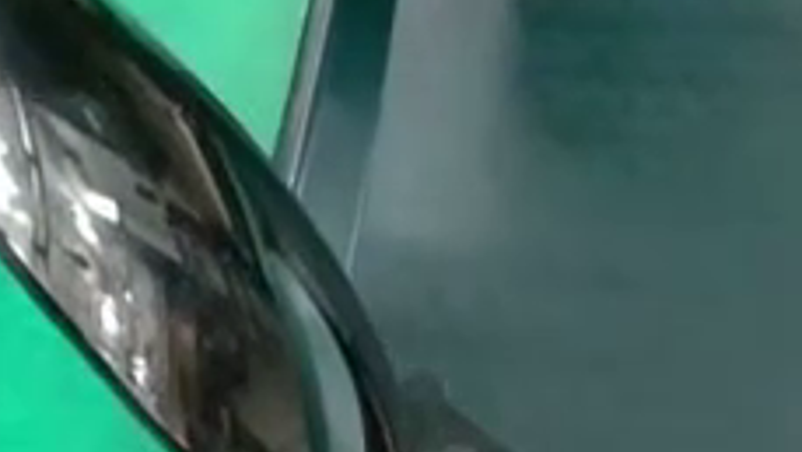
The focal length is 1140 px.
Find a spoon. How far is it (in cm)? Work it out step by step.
Pixel: (113, 183)
Edges: (7, 262), (205, 90)
Span in the image = sqrt((205 - 7)^2 + (262 - 90)^2) = 262 px
Real span ≈ 1.9 cm
Depth = focal length * real span / span in the image = 1140 * 1.9 / 262 = 8.3 cm
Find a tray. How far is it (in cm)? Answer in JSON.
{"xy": [656, 180], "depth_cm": 30.3}
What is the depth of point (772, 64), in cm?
31.9
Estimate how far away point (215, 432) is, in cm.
7.4
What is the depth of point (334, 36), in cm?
33.3
